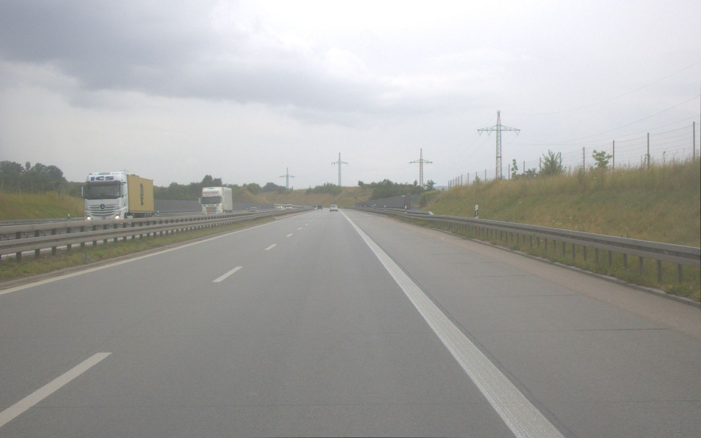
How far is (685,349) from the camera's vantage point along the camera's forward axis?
13.1 meters

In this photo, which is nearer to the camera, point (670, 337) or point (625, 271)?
point (670, 337)

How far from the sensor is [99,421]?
888 centimetres

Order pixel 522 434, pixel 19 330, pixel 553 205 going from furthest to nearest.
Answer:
pixel 553 205, pixel 19 330, pixel 522 434

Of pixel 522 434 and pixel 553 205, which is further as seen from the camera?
pixel 553 205

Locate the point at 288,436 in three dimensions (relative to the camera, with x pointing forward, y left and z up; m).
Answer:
(8.27, 0.39, -1.46)

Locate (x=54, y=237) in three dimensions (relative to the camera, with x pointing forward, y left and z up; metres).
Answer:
(32.82, 7.69, -0.60)

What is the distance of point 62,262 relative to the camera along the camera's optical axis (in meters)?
32.0

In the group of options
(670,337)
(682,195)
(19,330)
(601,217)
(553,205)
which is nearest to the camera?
(670,337)

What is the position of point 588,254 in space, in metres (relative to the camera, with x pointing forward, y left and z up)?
(32.14, -6.16, -1.03)

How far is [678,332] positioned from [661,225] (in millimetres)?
16503

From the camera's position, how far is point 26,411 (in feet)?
30.3

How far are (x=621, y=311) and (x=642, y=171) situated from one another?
23744mm

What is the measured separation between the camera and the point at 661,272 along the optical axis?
2448 cm

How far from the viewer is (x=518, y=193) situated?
6351 centimetres

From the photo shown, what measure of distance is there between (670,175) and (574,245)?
6.73 m

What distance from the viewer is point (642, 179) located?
1552 inches

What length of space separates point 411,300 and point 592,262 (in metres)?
10.2

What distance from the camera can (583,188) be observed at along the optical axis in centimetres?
4826

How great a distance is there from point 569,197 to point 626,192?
9870 mm

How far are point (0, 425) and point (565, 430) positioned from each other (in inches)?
151

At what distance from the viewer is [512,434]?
8341 mm
